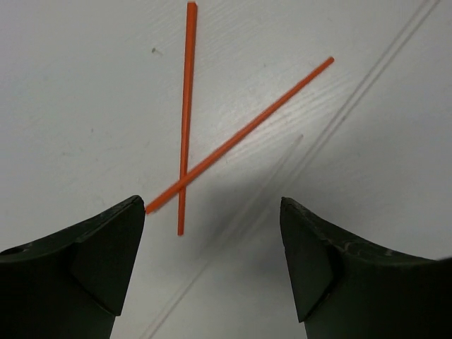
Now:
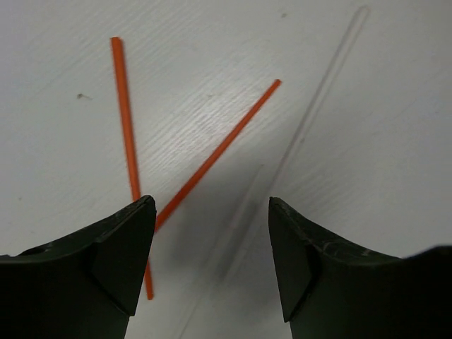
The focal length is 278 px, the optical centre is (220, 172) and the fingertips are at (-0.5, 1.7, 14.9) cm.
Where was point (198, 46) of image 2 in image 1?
[263, 18]
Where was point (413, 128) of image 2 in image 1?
out of view
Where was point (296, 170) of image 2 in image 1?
[333, 146]
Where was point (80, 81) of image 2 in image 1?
[156, 38]
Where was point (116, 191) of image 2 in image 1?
[170, 137]
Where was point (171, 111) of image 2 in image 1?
[228, 74]
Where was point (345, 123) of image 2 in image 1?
[390, 109]
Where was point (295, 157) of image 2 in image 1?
[334, 134]
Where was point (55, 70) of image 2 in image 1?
[137, 27]
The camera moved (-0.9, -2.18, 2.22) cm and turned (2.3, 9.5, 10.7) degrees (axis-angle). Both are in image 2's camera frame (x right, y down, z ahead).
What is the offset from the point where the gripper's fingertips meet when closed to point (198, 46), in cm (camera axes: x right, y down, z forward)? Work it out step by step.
Same point in image 1: (263, 18)
Lens distortion: small, but the parallax is too slight for a reliable depth
Estimated depth ≈ 19.0 cm
Right of the camera = (x − centre x) × depth / focal length = (198 − 220) × 19.0 / 278 = -1.5 cm
Down from the camera = (y − centre y) × depth / focal length = (46 − 172) × 19.0 / 278 = -8.6 cm
Offset = (right, down, depth) − fingertips = (-1.5, -8.6, 19.0) − (-0.5, 1.7, 14.9) = (-1.0, -10.3, 4.1) cm
If I closed now, would that point be between the fingertips? no
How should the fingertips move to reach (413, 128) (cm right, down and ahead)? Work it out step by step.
Same point in image 1: out of view, so can't triangulate
Estimated depth ≈ 19.1 cm
Right of the camera = (x − centre x) × depth / focal length = (413 − 220) × 19.1 / 278 = 13.3 cm
Down from the camera = (y − centre y) × depth / focal length = (128 − 172) × 19.1 / 278 = -3.0 cm
Offset = (right, down, depth) − fingertips = (13.3, -3.0, 19.1) − (-0.5, 1.7, 14.9) = (13.8, -4.7, 4.2) cm
If I closed now, would that point be between the fingertips? no
